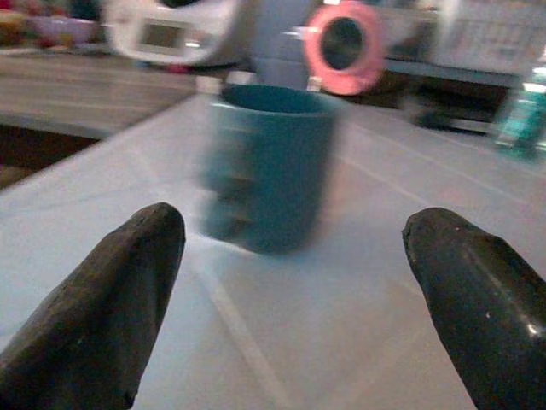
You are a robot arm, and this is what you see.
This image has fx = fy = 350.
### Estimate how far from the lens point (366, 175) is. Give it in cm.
Depth: 33.4 centimeters.

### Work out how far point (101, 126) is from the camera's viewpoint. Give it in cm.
Roughly 41.5 centimeters.

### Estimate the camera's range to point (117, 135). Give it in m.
Around 0.395 meters.

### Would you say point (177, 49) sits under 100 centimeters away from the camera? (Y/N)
Y

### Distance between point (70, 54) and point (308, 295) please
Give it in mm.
roughly 927 millimeters

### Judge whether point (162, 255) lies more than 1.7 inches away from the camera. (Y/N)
Y

